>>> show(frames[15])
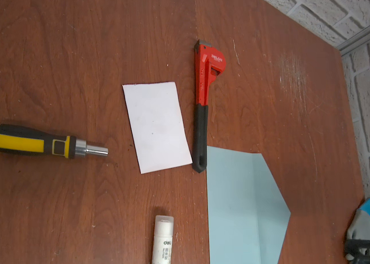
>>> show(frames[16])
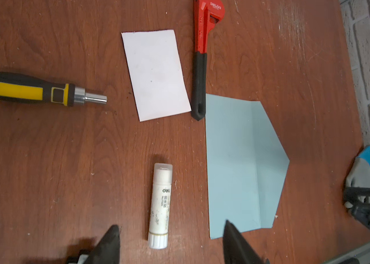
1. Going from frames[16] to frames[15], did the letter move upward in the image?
No
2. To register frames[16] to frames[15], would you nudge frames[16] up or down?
Down
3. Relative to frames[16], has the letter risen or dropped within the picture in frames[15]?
Dropped
